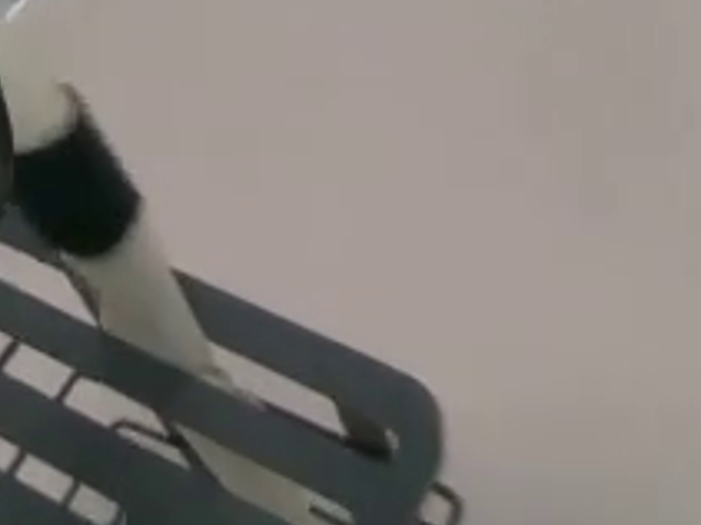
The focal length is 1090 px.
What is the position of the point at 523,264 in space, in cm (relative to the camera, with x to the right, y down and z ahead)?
(6.9, 0.0, 43.8)

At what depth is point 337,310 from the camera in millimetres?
445

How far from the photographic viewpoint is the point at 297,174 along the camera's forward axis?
50.0cm

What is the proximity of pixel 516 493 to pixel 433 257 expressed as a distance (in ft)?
0.362

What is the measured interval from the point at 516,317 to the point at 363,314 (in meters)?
0.062

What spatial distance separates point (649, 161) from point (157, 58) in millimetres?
270

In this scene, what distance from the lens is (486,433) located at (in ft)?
1.301

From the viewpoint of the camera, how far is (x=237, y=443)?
7.76 inches

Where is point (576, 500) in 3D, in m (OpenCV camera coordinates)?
(0.076, 0.080, 0.374)

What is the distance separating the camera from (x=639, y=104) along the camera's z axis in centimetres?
47.6

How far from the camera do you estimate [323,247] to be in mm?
469

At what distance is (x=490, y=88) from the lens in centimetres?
50.4

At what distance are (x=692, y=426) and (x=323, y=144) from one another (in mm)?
215

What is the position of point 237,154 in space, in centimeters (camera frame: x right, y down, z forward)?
(-5.5, -5.3, 51.6)

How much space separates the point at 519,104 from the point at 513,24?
0.057m

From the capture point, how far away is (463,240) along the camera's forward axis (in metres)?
0.453

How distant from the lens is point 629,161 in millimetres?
458

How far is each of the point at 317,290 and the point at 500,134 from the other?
0.111 metres
